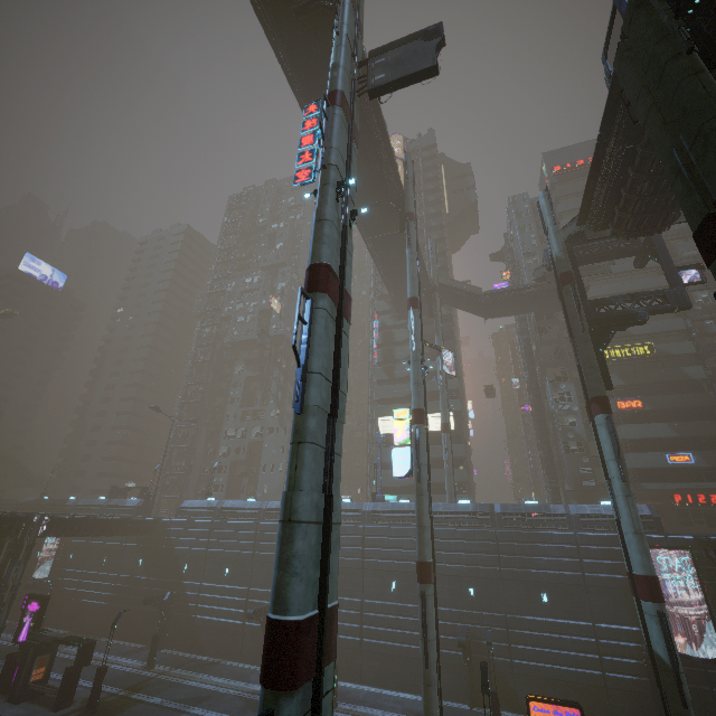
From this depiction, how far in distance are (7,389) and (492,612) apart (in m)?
103

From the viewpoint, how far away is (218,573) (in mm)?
37688

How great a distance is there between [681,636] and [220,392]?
6413 cm

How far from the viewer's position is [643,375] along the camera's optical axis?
4006 cm

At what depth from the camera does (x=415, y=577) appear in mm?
31438

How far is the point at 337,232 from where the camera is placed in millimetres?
12086

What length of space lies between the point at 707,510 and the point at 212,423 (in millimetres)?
68547

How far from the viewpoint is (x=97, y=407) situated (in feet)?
250

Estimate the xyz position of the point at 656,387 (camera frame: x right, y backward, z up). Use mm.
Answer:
(32896, -39500, -3271)

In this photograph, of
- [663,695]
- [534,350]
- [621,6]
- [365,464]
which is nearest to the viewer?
[621,6]

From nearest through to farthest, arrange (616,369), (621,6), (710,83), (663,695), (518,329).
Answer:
(710,83) → (621,6) → (663,695) → (616,369) → (518,329)

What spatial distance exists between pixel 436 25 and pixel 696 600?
3912 cm

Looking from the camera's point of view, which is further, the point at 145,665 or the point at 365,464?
the point at 365,464

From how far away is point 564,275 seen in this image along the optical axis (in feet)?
80.7

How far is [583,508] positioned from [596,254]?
20693 millimetres

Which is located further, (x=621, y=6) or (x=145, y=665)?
(x=145, y=665)

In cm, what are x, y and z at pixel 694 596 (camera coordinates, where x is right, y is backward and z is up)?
(2367, -2520, -1682)

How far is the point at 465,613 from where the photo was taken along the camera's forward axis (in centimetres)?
2903

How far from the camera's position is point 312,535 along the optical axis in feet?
26.6

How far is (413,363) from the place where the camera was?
84.2 ft

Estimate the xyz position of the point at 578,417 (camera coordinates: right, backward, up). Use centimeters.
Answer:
(2584, -4188, -700)

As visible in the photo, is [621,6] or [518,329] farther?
[518,329]

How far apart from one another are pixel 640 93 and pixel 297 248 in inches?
2732
